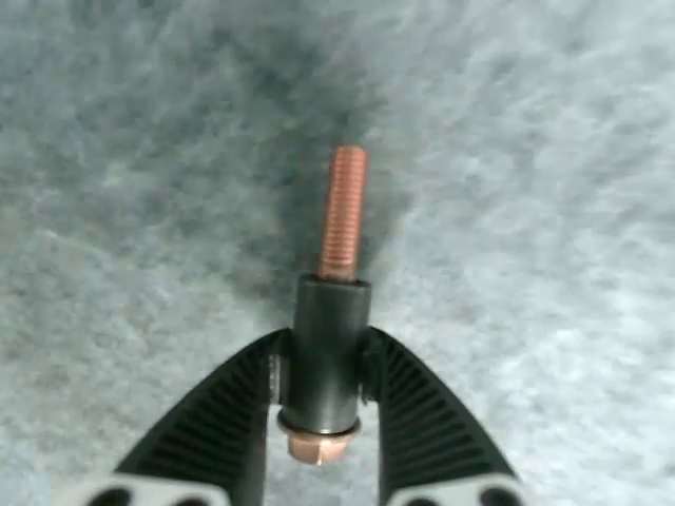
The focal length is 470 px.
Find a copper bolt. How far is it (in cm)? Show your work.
Location: (345, 211)
Opposite edges: (336, 278), (352, 146)
Size in pixels = sqrt((352 - 336)^2 + (278 - 146)^2) = 133 px
Real size: about 3.4 cm
Depth = focal length * real size / size in pixels = 470 * 3.4 / 133 = 12.0 cm
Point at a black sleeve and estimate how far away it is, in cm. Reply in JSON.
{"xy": [329, 317], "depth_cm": 11.5}
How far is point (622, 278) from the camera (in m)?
0.146
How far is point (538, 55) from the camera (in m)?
0.129
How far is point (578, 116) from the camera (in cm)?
13.3
